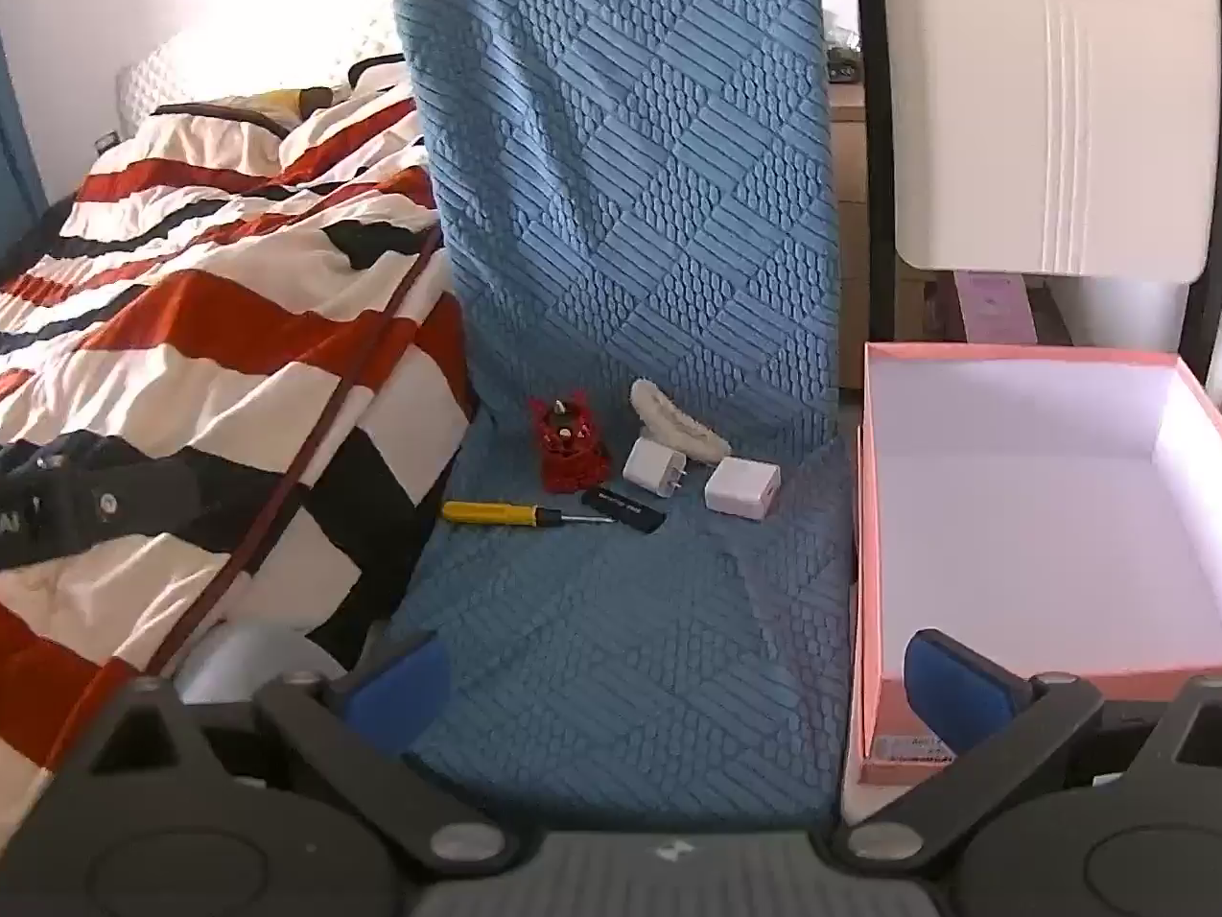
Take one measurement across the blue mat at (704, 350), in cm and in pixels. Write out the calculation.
Real size ≈ 33.7 cm
Edges: (469, 349), (835, 352)
Size in the image = √((835 − 469)² + (352 − 349)²) = 366 px
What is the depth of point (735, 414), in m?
0.639
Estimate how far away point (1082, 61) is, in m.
0.406
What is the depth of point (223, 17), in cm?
140.7
